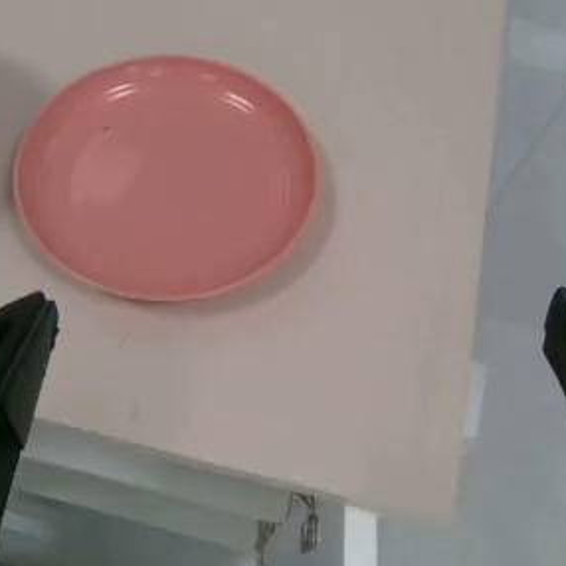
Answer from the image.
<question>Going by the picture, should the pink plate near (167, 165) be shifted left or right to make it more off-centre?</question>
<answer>left</answer>
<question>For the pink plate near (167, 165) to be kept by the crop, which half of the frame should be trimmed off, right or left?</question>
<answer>right</answer>
